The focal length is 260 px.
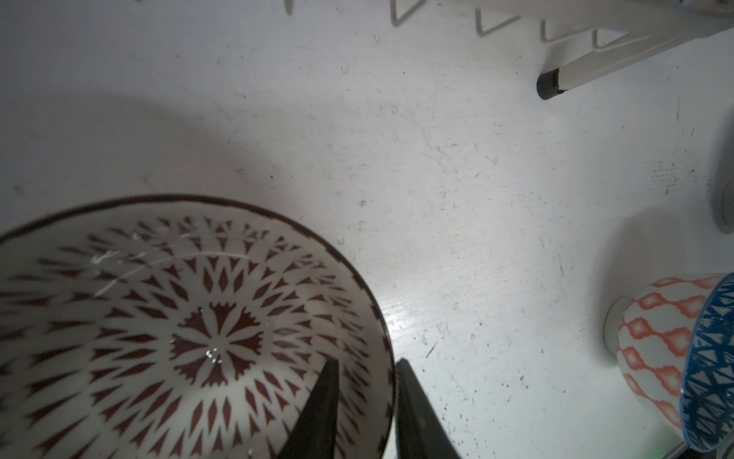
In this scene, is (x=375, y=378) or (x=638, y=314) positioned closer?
(x=375, y=378)

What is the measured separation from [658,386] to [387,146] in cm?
23.0

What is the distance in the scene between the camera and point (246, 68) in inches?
4.42

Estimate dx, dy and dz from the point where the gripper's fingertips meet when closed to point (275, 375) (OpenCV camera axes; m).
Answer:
(-0.038, 0.011, 0.018)

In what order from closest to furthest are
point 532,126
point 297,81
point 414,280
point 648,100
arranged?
point 297,81 < point 414,280 < point 532,126 < point 648,100

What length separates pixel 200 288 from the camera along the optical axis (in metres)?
0.100

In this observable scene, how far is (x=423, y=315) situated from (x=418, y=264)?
3.0 centimetres

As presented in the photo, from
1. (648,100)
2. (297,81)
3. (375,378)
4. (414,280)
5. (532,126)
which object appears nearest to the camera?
(375,378)

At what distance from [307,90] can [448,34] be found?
0.087 m

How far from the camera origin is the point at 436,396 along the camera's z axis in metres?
0.164

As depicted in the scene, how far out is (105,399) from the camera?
88 mm

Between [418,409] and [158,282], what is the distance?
9.5 centimetres

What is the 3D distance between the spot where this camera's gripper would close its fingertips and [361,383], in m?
0.003

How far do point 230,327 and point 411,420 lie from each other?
80 mm

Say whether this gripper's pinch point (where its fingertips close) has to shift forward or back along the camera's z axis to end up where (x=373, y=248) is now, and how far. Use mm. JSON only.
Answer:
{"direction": "forward", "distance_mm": 46}

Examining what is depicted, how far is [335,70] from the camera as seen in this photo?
0.125 meters

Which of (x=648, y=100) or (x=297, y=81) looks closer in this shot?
(x=297, y=81)

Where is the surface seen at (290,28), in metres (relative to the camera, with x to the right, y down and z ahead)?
(-0.034, -0.082, 0.117)

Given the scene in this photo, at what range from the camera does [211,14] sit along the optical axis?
0.349ft

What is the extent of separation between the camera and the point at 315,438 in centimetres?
6.2

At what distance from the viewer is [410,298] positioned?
0.151m

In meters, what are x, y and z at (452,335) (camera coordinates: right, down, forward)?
(0.055, 0.066, 0.164)

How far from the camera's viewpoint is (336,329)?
102mm

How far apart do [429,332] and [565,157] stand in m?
0.154

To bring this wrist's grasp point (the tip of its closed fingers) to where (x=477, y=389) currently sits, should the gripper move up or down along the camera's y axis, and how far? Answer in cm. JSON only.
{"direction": "down", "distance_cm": 5.5}

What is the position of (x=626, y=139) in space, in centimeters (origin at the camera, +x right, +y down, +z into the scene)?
(21.2, -6.5, 21.0)

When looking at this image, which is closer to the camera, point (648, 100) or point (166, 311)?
point (166, 311)
